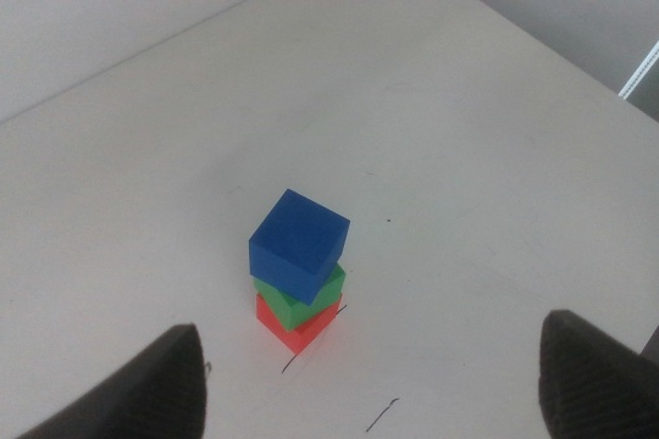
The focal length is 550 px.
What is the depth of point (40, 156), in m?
0.570
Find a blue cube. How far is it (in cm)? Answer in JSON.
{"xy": [297, 242], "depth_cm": 37.0}
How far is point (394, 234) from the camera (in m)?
0.569
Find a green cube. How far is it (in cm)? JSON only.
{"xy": [291, 310], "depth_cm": 40.8}
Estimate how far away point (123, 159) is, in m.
0.584
